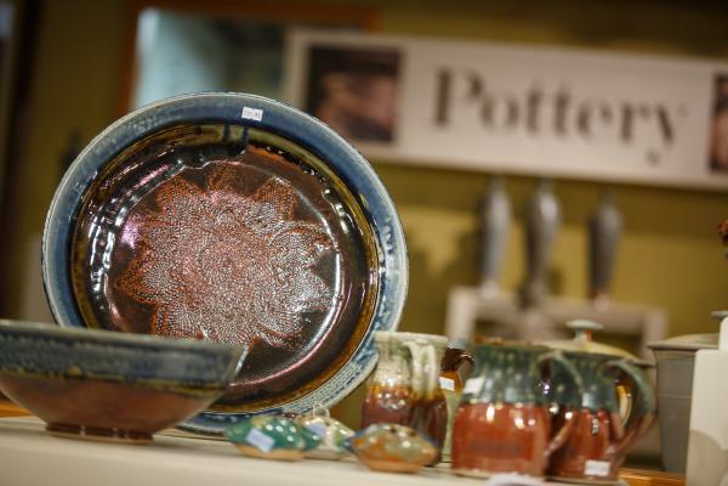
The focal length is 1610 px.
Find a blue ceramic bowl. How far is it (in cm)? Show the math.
Position in the image: (268, 137)
Edges: (68, 174), (399, 312)
Apparent size = sqrt((399 - 68)^2 + (312 - 174)^2) = 359 px
Real size: about 33.4 cm
Depth = focal length * real size / apparent size = 1610 * 33.4 / 359 = 149.8 cm
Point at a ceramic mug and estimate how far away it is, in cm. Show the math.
Position in the image: (512, 411)
Edges: (473, 475), (549, 350)
Apparent size = sqrt((549 - 473)^2 + (475 - 350)^2) = 146 px
Real size: about 11.7 cm
Depth = focal length * real size / apparent size = 1610 * 11.7 / 146 = 129.0 cm
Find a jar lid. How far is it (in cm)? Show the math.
Position in the image: (587, 342)
Edges: (545, 342), (642, 360)
Apparent size = sqrt((642 - 545)^2 + (360 - 342)^2) = 99 px
Real size: about 8.9 cm
Depth = focal length * real size / apparent size = 1610 * 8.9 / 99 = 144.7 cm
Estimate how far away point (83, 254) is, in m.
1.490
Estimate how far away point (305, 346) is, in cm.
149.0
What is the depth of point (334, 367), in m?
1.477
